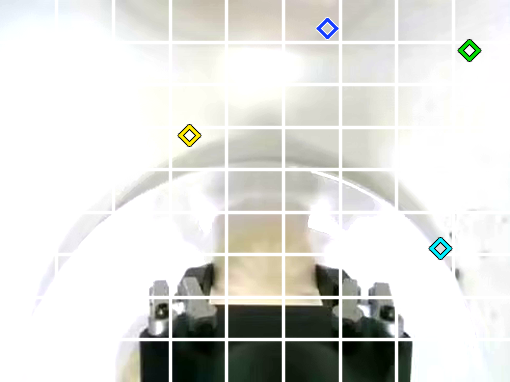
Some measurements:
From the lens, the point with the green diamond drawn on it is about 27.6 centimeters away.
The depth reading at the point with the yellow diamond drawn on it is 25.3 centimeters.
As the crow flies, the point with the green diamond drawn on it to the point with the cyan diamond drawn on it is 16.1 centimeters.
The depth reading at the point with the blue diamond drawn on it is 26.5 centimeters.
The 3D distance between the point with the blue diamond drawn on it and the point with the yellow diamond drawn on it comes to 13.6 centimeters.
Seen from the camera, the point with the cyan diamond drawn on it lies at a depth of 26.9 centimeters.
